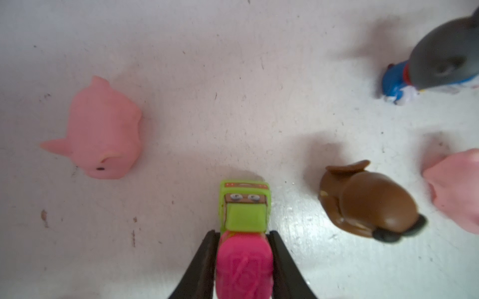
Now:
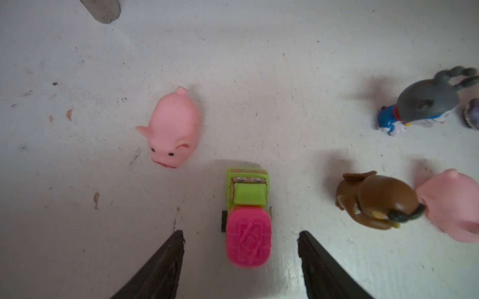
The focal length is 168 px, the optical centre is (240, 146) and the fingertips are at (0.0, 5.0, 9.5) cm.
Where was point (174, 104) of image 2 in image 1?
[90, 104]
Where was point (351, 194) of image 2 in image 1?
[333, 195]
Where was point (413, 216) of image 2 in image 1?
[408, 233]
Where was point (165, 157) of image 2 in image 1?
[96, 172]
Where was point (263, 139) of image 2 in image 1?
[226, 128]
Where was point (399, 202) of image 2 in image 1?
[390, 217]
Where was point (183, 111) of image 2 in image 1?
[104, 112]
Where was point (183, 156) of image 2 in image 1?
[123, 165]
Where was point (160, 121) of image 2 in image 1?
[75, 130]
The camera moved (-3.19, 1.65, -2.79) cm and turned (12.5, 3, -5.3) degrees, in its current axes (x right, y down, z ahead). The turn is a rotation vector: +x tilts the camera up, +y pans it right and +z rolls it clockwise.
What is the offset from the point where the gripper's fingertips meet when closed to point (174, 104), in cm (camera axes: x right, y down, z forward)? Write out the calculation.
Same point in image 1: (90, 104)
Lens distortion: small
With the camera's turn undone = (90, 104) rotated by (-12.5, -3, 5.3) degrees = (83, 126)
Shift in x = 83 − 174 = -91 px
Pixels from centre = 83 − 240 = -157 px
Depth = (focal length × move right − pixels from centre × move ahead) ÷ shift = (168 × (-3.19) − (-157) × (-2.79)) ÷ (-91) = (-535.92 − 438.03) ÷ (-91) = -973.95 ÷ (-91) = 10.7 cm
Right of the camera ≈ -4.2 cm
Down from the camera ≈ -2.5 cm
From the fingertips = (right, down, depth) − fingertips = (-4.2, -2.5, 10.7) − (0.0, 5.0, 9.5) = (-4.2, -7.5, 1.2) cm
Between the fingers? no
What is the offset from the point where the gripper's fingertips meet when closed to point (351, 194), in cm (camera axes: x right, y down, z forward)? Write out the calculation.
Same point in image 1: (333, 195)
Lens distortion: small
With the camera's turn undone = (333, 195) rotated by (-12.5, -3, 5.3) degrees = (323, 245)
Shift in y = 245 − 194 = 51 px
Pixels from centre = 245 − 146 = 99 px
Depth = (focal length × move down − pixels from centre × move ahead) ÷ shift = (168 × 1.65 − 99 × (-2.79)) ÷ 51 = (277.2 − (-276.21)) ÷ 51 = 553.41 ÷ 51 = 10.9 cm
Right of the camera ≈ 7.2 cm
Down from the camera ≈ 2.9 cm
From the fingertips = (right, down, depth) − fingertips = (7.2, 2.9, 10.9) − (0.0, 5.0, 9.5) = (7.2, -2.1, 1.4) cm
Between the fingers? no
